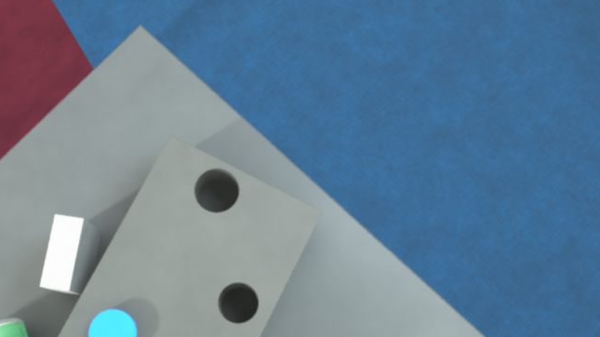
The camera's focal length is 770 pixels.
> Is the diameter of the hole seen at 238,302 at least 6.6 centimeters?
Nope
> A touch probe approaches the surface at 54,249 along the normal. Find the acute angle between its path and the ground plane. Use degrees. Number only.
90
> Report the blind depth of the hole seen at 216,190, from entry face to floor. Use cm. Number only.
5.6
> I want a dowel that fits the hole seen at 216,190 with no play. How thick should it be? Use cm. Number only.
3.9
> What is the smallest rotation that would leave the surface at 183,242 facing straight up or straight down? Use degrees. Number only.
0
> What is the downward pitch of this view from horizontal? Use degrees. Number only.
77
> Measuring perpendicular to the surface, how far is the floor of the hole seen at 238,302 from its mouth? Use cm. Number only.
5.7
